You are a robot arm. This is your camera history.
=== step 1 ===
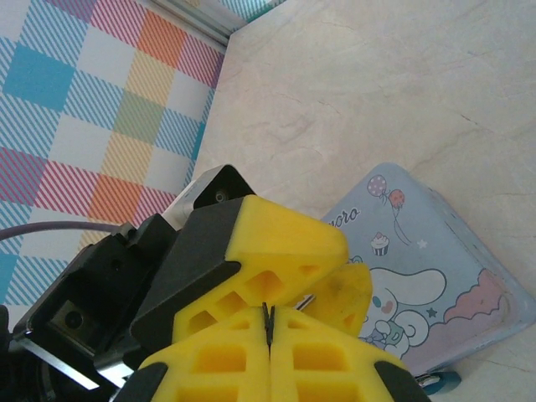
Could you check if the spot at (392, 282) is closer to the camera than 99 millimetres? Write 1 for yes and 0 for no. 0
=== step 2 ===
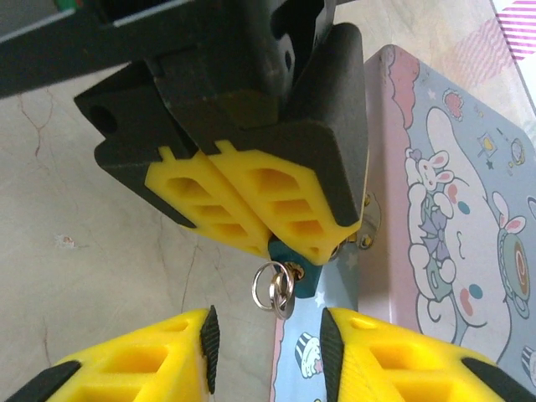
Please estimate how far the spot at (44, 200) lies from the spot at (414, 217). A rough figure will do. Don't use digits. One hundred forty-four millimetres
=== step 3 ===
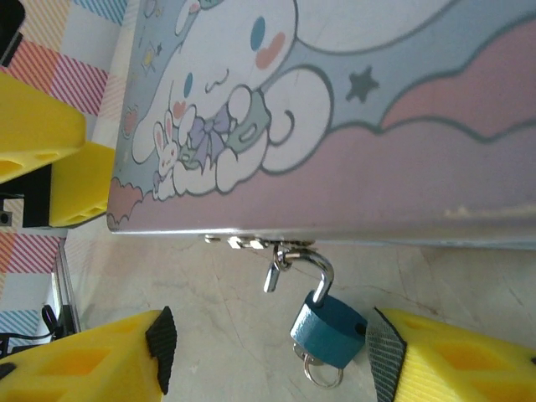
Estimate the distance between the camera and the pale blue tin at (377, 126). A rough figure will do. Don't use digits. Forty-eight millimetres
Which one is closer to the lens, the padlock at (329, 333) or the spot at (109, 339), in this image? The spot at (109, 339)
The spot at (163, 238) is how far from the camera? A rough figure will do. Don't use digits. Two hundred seventy-nine millimetres
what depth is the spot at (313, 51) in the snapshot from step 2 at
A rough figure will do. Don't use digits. Sixty-eight millimetres
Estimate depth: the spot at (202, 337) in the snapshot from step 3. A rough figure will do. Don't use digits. Two hundred eight millimetres
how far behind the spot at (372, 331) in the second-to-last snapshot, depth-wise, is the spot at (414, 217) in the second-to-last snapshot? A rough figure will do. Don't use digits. Forty-nine millimetres
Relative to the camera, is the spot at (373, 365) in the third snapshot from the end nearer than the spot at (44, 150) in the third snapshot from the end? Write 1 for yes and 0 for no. 1
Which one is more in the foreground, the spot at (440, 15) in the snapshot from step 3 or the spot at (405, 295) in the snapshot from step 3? The spot at (440, 15) in the snapshot from step 3
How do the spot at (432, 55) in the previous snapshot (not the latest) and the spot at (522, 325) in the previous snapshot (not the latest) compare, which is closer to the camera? The spot at (522, 325) in the previous snapshot (not the latest)
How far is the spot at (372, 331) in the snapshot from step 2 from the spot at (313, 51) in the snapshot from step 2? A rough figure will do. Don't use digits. Sixty-three millimetres
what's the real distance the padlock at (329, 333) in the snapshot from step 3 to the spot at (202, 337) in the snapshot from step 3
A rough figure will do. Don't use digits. One hundred nineteen millimetres
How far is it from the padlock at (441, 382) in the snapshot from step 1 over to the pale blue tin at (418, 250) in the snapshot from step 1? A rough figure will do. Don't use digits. One hundred millimetres
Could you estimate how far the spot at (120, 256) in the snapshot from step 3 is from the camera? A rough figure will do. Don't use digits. Three hundred sixty millimetres
